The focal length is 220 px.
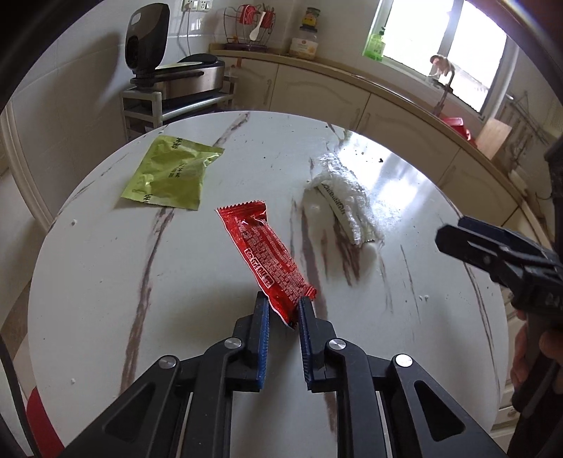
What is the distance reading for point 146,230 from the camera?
147mm

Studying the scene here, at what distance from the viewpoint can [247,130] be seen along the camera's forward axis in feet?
0.911

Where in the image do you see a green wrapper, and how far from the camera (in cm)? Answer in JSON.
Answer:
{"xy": [173, 174], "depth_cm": 17.7}

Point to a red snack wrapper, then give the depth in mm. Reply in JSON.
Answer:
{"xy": [263, 258], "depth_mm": 124}

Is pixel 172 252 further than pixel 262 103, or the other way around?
pixel 262 103

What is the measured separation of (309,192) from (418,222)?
0.133 meters

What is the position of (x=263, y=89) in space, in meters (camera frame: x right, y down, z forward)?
(-0.075, -0.706, 0.811)

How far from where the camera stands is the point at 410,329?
13.6 centimetres

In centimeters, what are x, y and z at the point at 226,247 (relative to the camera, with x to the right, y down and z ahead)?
(-3.7, -0.1, 15.2)

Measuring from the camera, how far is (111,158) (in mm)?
198

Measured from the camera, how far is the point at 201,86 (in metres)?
0.607

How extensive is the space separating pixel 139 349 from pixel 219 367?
0.228ft

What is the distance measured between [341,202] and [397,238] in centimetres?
7.0

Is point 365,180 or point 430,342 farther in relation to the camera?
point 365,180

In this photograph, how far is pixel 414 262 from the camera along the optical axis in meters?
0.180

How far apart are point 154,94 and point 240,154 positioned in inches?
22.42

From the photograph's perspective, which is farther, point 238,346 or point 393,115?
point 393,115

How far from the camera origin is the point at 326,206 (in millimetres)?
200

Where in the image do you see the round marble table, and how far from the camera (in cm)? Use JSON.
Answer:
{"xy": [105, 281], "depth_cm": 11.6}

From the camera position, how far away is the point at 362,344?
0.125 m

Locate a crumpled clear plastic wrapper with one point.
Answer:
[347, 201]
